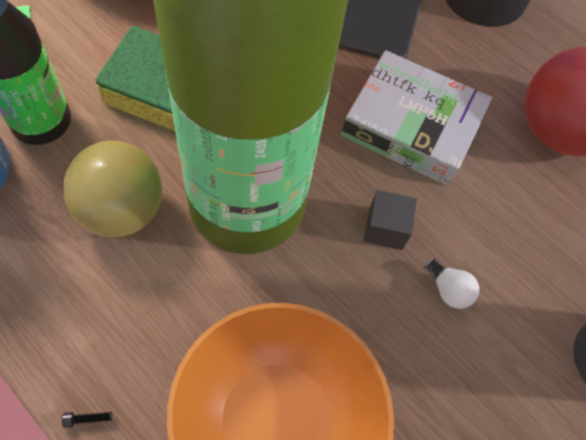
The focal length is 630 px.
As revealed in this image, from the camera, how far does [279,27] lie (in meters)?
0.25

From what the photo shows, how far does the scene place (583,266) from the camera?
475 mm

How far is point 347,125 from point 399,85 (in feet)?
0.17

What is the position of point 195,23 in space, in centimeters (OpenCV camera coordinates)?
(-3.9, -7.8, 24.9)

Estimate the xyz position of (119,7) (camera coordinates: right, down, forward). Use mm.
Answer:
(-152, -186, 546)

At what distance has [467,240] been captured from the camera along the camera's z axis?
0.48 m

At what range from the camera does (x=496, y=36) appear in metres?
0.56

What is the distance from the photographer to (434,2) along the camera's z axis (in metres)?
0.57

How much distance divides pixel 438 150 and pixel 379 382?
18.1cm

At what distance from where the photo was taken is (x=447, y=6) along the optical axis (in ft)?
1.88

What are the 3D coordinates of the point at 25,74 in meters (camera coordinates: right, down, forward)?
(-0.178, -0.097, 0.413)

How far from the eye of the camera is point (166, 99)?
0.47m

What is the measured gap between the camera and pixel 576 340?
44.7 cm

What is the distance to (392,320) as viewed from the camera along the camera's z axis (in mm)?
446
